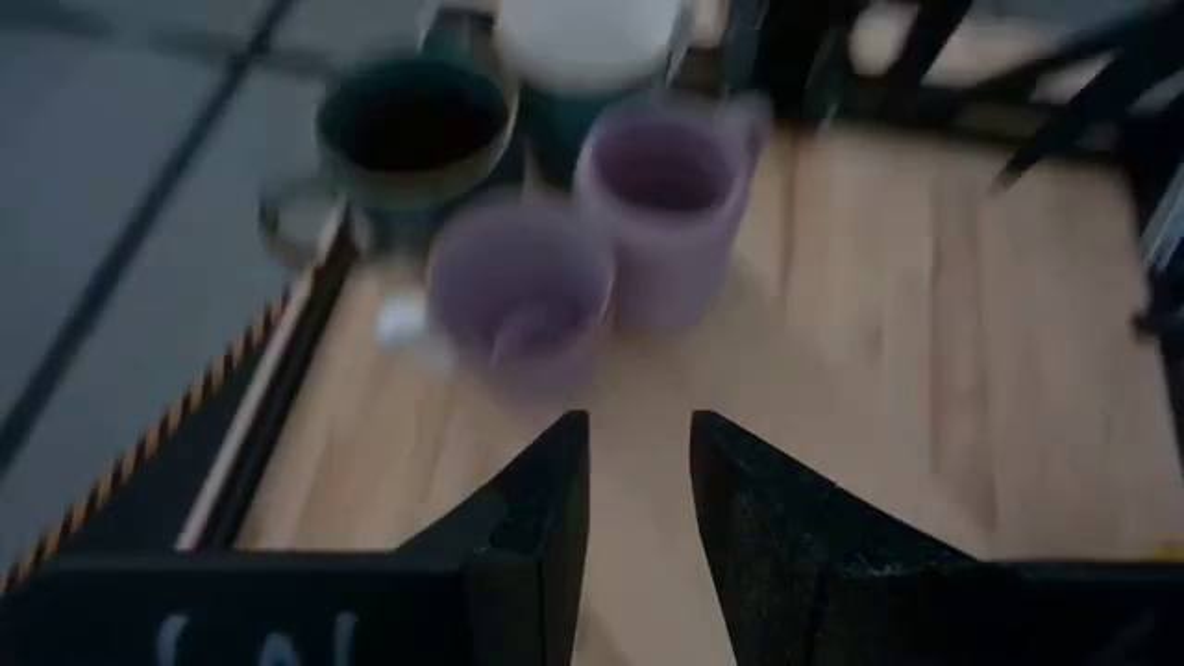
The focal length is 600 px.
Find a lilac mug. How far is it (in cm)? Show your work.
Pixel: (672, 148)
Opposite edges: (618, 326), (688, 99)
Size in pixels = sqrt((688 - 618)**2 + (326 - 99)**2) = 238 px
True size ~ 12.9 cm
Distance = focal length * true size / size in pixels = 600 * 12.9 / 238 = 32.5 cm
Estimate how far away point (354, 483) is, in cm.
46.6
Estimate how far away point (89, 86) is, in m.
1.74
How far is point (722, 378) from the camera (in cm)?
50.9
